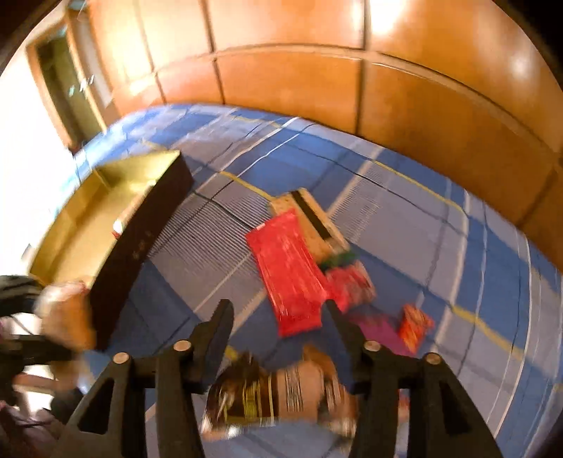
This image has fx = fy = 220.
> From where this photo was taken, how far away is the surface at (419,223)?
8.8 inches
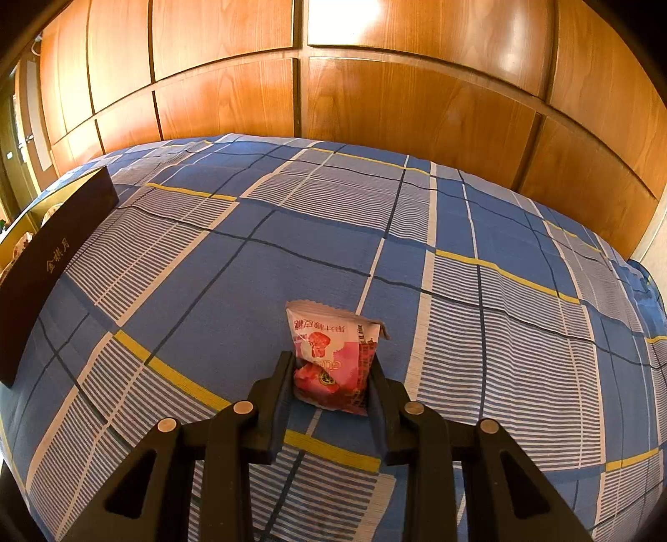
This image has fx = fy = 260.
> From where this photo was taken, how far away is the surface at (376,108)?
12.4 inches
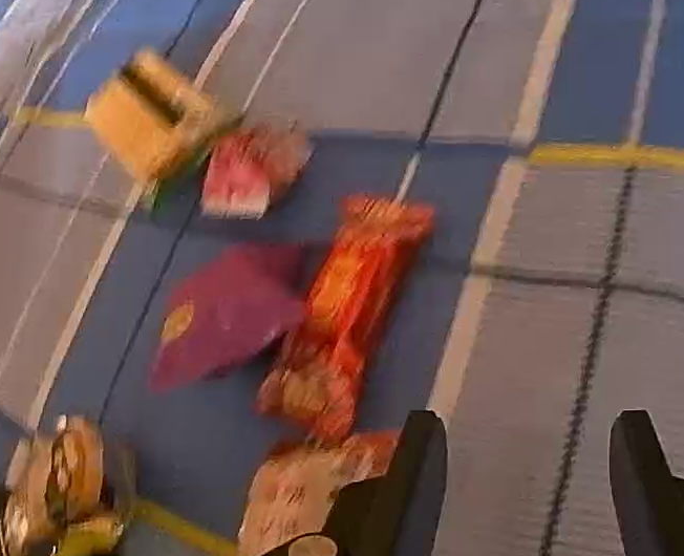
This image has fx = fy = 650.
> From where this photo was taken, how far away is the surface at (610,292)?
6.9 inches
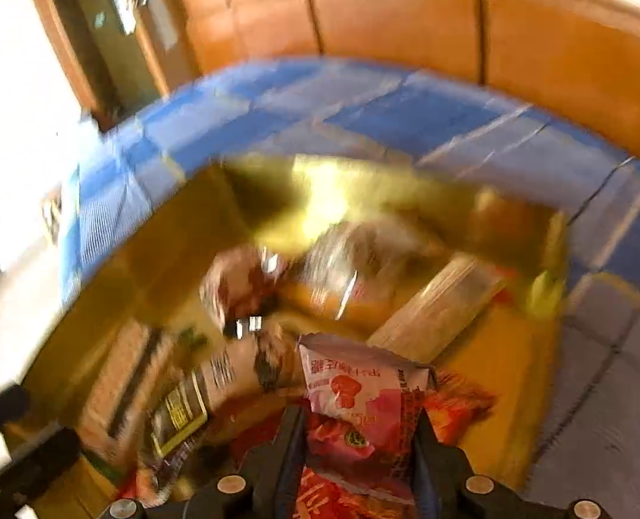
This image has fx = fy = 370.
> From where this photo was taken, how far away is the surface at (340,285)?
7.6 inches
